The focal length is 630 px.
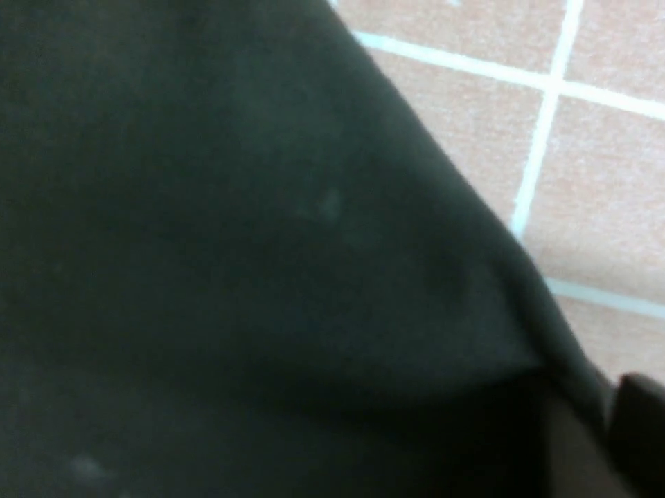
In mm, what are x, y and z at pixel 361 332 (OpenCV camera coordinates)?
(5, 16, 118)

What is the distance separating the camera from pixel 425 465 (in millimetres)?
123

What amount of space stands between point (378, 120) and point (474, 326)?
0.142 ft

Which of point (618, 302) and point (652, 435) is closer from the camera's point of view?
point (652, 435)

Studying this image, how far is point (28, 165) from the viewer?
12.0cm

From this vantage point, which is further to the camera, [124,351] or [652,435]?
[124,351]

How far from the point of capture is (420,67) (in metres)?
0.12

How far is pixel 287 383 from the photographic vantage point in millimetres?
120

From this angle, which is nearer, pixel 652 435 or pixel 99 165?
pixel 652 435

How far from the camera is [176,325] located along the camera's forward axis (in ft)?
0.40

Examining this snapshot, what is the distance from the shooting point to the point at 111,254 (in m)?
0.12

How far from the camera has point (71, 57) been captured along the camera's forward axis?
0.12 meters

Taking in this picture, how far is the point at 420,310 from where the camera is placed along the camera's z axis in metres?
0.12

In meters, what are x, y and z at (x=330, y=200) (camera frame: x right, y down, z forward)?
(0.000, -0.009, 0.118)

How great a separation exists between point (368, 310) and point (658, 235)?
60mm

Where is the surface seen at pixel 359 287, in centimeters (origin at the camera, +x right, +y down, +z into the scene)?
(0.5, 0.7, 11.8)

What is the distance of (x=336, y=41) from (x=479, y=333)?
6.1 cm

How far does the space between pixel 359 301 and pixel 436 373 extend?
0.066 feet

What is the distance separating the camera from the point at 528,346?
118mm
